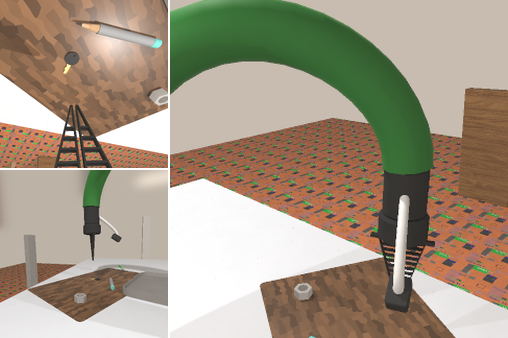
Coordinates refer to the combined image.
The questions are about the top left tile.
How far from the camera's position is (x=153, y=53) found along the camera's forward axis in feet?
0.732

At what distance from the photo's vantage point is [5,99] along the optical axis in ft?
0.702

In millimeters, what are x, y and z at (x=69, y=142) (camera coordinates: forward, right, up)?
(2195, -316, -1059)

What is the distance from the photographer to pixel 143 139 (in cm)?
45.1

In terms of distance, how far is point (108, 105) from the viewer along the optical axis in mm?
295

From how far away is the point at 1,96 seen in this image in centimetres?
20.7

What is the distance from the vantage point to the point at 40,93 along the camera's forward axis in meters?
0.224

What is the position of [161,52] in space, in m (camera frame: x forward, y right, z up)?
(0.227, 0.129, 0.057)

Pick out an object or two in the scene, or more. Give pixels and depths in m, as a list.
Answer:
- nut (159,94): 0.281 m
- marker (122,34): 0.171 m
- key (71,60): 0.189 m

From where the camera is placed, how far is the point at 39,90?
0.217m

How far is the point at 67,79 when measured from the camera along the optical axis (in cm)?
21.7

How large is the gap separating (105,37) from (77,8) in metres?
0.064
